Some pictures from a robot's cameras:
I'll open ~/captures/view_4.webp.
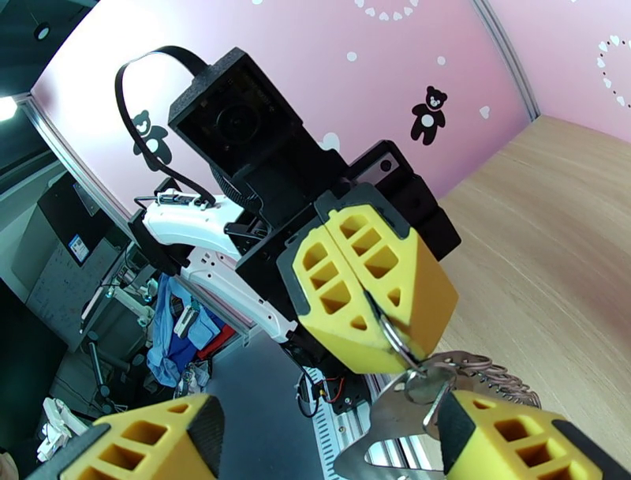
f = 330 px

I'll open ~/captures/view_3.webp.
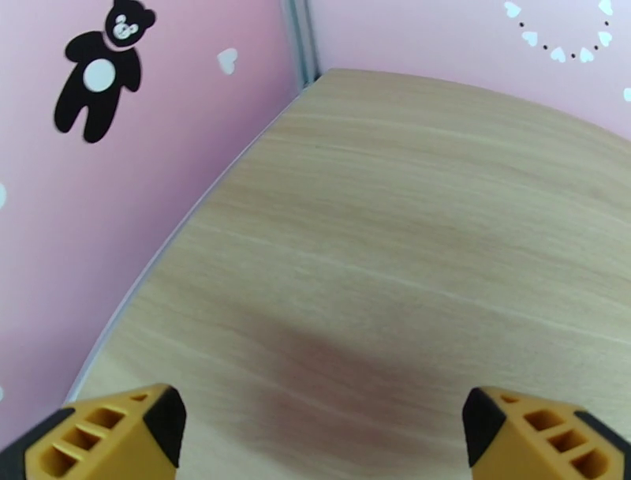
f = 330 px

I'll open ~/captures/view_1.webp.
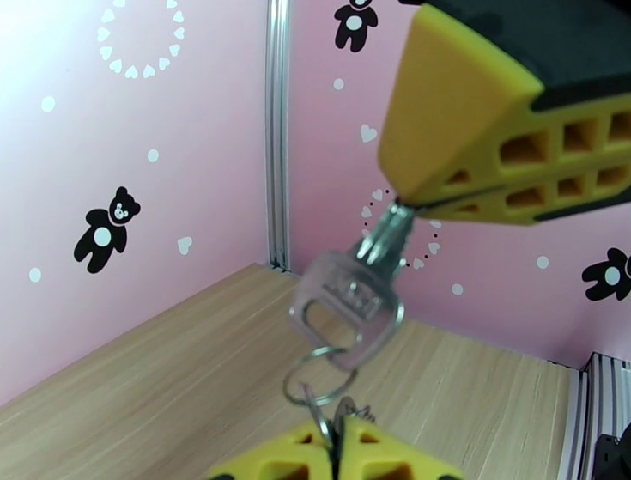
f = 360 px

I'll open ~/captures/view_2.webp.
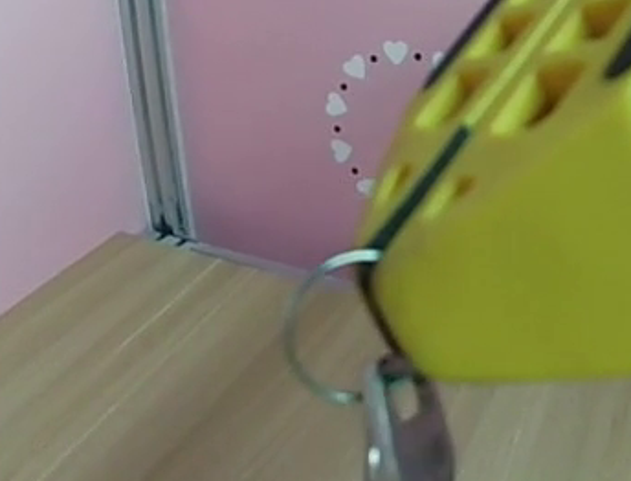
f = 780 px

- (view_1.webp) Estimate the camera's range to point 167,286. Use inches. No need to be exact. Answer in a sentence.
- The distance between the lens and point 167,286 is 25 in.
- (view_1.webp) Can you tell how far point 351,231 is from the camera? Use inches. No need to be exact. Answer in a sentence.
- The camera is separated from point 351,231 by 29 in.
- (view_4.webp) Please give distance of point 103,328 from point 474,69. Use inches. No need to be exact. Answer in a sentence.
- Between point 103,328 and point 474,69, the distance is 134 in.
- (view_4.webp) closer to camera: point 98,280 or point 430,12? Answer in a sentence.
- Between point 98,280 and point 430,12, the one that comes first in depth is point 430,12.
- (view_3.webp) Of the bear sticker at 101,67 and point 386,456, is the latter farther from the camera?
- nope
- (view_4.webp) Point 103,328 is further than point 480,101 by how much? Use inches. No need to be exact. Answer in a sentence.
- Relative to point 480,101, point 103,328 is further back by 73 in.
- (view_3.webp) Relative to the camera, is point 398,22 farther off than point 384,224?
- yep
